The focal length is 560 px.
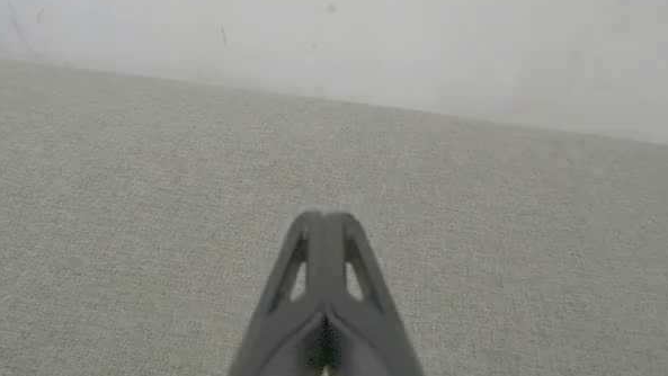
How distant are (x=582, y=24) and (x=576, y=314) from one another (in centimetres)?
37.8

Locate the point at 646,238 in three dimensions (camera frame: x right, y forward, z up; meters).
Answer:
(0.208, 0.374, -0.034)

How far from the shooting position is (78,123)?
42.2 centimetres

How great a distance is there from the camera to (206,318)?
0.925 feet

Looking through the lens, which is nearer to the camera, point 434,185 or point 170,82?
point 434,185

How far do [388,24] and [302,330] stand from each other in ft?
1.844

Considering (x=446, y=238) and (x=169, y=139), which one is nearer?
(x=446, y=238)

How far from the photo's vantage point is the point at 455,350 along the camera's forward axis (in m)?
0.281

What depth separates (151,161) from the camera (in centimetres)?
38.5

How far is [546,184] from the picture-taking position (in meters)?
0.415

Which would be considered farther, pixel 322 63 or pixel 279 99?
pixel 322 63

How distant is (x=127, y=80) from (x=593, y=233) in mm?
408

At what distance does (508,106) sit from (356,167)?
0.312 meters

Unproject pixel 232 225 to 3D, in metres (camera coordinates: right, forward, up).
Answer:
(-0.062, 0.335, -0.023)

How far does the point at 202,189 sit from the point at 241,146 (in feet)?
0.204

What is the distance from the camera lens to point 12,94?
0.457m

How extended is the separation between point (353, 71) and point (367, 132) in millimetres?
211

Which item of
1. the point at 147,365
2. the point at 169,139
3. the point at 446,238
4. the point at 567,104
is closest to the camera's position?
the point at 147,365

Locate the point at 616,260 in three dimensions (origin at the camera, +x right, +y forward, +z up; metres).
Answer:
(0.176, 0.349, -0.045)

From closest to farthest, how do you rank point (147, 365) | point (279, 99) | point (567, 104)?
point (147, 365) < point (279, 99) < point (567, 104)

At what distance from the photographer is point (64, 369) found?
0.841ft

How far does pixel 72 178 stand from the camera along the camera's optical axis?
360 millimetres

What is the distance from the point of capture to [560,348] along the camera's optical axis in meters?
0.290
